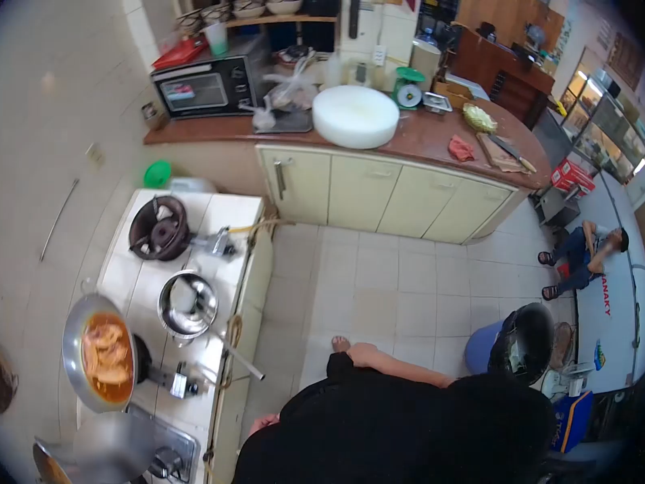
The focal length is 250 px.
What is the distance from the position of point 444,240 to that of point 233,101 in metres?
1.63

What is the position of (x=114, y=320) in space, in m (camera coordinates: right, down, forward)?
(-0.735, 0.291, 0.620)

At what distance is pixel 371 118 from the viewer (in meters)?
0.96

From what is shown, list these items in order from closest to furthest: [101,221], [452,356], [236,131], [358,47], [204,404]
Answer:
[204,404], [101,221], [358,47], [236,131], [452,356]

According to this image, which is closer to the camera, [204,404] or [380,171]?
[204,404]

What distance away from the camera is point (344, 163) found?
116.6 cm

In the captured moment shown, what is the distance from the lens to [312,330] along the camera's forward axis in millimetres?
1455

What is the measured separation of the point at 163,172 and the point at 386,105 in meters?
1.28

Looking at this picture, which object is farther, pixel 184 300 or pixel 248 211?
pixel 248 211

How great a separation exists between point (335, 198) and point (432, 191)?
56.4 centimetres

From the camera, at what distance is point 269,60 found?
3.277ft

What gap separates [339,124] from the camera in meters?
0.98

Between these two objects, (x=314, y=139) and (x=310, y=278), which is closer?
(x=314, y=139)

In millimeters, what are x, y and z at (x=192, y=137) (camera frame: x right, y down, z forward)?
(-704, -567, 1134)

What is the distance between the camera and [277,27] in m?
0.92

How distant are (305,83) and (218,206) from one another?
29.30 inches

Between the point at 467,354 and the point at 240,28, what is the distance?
2.27m

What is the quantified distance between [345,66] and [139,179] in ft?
4.27

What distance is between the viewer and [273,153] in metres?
1.15

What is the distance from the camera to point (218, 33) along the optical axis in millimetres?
732

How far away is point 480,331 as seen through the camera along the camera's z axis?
1.26 m

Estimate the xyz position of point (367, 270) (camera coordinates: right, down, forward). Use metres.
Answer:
(0.302, 0.190, 1.632)

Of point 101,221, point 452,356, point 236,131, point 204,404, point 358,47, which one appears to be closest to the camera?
point 204,404
